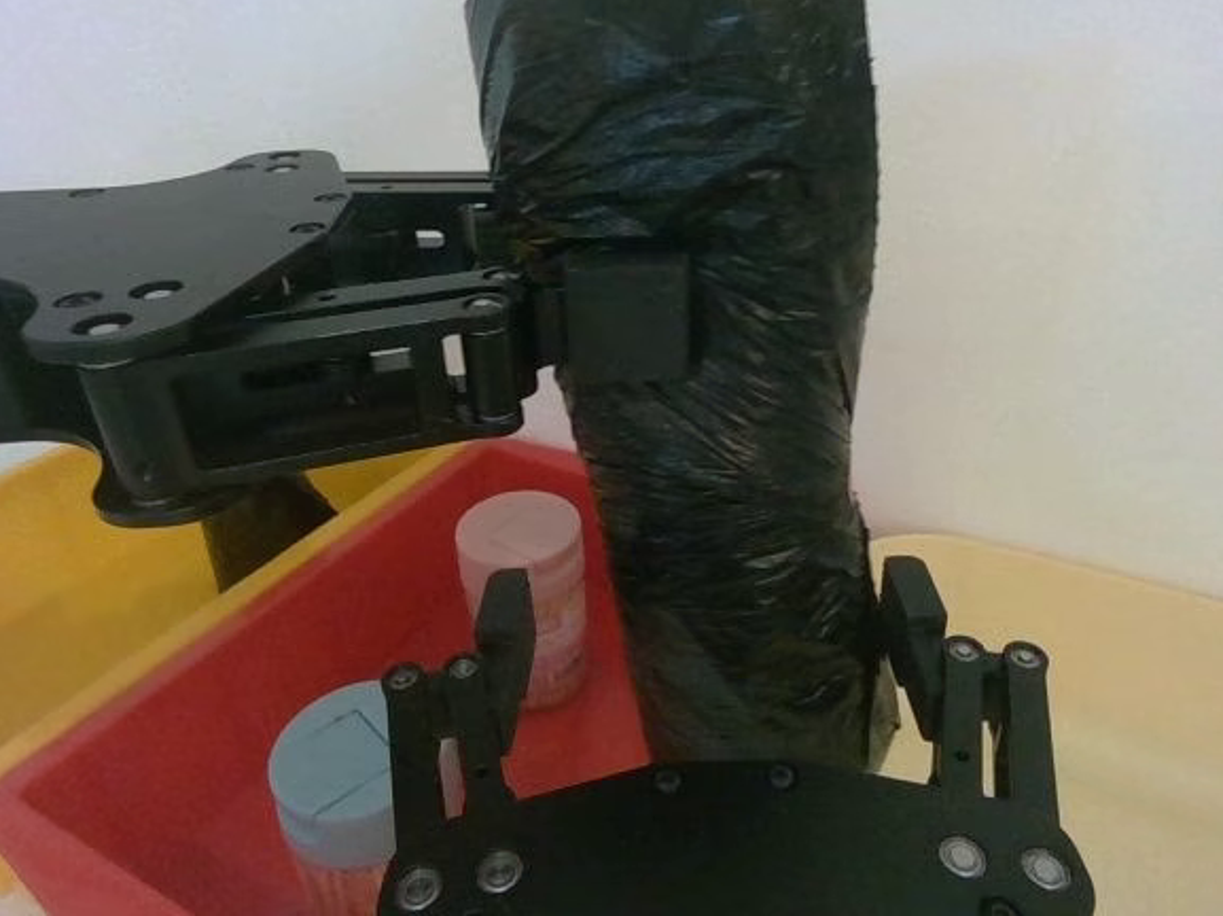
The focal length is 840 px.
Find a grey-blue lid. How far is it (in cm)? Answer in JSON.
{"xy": [327, 758], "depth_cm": 23.3}
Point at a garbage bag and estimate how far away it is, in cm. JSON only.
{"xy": [672, 56], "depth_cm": 10.6}
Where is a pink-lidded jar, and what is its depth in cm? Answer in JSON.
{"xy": [511, 529], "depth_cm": 33.3}
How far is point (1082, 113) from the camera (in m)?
0.262
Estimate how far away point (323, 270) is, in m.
0.144
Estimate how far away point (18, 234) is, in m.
0.140
